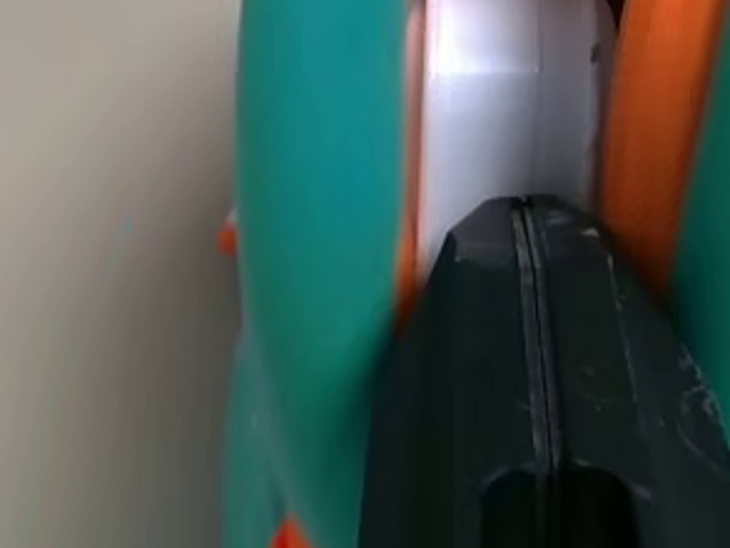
how far apart the pencil case seen at 507,80 and the surface at 387,267
Reply in plain English.
Answer: That's roughly 2.5 centimeters.
For the log: distance between the surface at 295,285 and the surface at 591,200? Reply in plain English.
Answer: The distance is about 3.6 centimeters.
Does the surface at 208,207 appear closer to the camera than the pencil case seen at 507,80 in this picture? Yes or no?
Answer: no
closer to camera: the surface at 591,200 or the surface at 399,519? Reply in plain English.
Answer: Pretty sure it's the surface at 399,519.
Report the depth value at the surface at 387,267. Reply in plain English.
Answer: Depth: 11.4 centimeters.
I need to know: is the surface at 556,3 over 20 centimeters from the camera? Yes or no?
Answer: no
